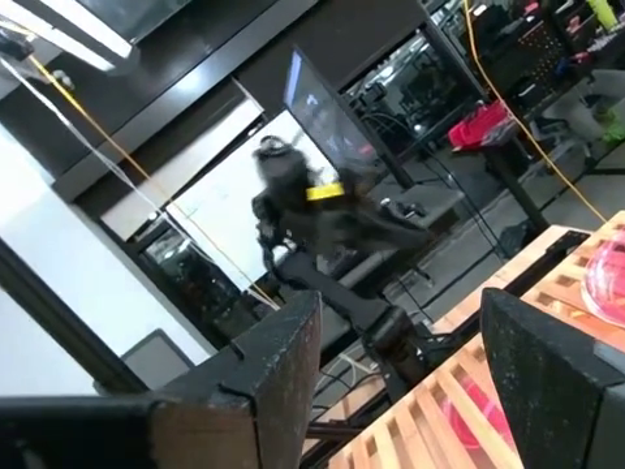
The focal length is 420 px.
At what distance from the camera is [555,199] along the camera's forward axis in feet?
9.357

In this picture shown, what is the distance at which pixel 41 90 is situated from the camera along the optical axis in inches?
136.27

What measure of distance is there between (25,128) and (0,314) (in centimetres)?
167.5

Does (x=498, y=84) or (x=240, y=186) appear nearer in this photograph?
(x=498, y=84)

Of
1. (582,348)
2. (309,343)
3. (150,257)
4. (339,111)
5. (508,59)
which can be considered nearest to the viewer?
(582,348)

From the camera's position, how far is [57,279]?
315.8 centimetres

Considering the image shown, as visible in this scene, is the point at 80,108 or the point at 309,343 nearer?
the point at 309,343

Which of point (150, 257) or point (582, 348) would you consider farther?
point (150, 257)

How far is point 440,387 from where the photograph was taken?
0.390 meters

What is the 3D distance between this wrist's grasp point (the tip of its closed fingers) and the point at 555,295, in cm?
34.0

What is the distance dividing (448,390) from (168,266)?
3.620m

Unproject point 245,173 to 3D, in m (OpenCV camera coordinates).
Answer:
(-0.504, -0.468, 3.341)

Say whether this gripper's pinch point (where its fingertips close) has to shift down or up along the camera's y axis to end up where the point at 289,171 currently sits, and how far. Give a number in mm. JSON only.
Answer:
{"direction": "up", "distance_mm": 99}

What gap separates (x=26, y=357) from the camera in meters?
2.567

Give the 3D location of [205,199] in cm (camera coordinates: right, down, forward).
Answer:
(-81.3, -26.6, 337.0)

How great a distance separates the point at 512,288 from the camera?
2.412ft

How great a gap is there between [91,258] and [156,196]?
67.3 centimetres

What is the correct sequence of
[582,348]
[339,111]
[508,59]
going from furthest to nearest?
[508,59]
[339,111]
[582,348]

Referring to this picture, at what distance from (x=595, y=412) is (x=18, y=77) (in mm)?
4048

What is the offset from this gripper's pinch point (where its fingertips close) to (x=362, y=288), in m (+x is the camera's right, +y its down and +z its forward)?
(0.101, 0.113, 0.918)

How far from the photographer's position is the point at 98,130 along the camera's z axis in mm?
3501

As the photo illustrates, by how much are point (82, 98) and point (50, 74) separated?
0.245m

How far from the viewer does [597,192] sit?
255.3 cm

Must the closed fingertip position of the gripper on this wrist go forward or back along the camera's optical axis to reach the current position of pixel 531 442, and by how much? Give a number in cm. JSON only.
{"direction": "back", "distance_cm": 3.2}

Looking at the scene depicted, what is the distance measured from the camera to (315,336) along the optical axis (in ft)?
0.310

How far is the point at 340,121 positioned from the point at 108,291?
9.475 ft

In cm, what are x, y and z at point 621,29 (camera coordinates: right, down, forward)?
(178.5, -119.0, 222.1)
